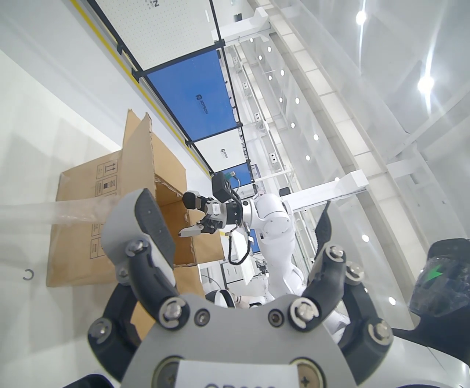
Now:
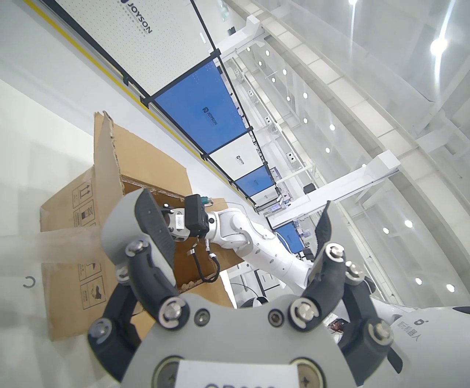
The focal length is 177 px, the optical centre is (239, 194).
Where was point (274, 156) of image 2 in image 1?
[257, 153]
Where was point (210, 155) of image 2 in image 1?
[195, 143]
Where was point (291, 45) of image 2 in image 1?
[293, 48]
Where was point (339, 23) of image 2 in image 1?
[343, 39]
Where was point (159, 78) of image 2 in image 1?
[156, 54]
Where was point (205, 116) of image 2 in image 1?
[197, 103]
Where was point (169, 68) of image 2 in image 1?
[169, 46]
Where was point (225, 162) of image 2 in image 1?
[209, 152]
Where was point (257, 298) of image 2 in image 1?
[220, 291]
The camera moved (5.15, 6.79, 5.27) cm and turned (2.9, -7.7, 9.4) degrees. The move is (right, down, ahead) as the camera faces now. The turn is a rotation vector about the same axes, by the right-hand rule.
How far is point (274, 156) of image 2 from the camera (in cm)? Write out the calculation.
Same point in image 1: (257, 153)
Lens distortion: small
With the camera's turn undone = (257, 153) rotated by (-2.9, 7.7, -9.4) degrees = (275, 157)
Shift in x = 275 - 274 = 1 px, too small to triangulate
Depth by eye ≈ 665.6 cm
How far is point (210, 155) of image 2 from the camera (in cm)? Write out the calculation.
Same point in image 1: (195, 143)
Lens distortion: small
With the camera's turn undone = (195, 143) rotated by (-2.9, 7.7, -9.4) degrees = (213, 159)
Shift in y = 159 - 155 = 4 px, too small to triangulate
Depth by eye ≈ 362.6 cm
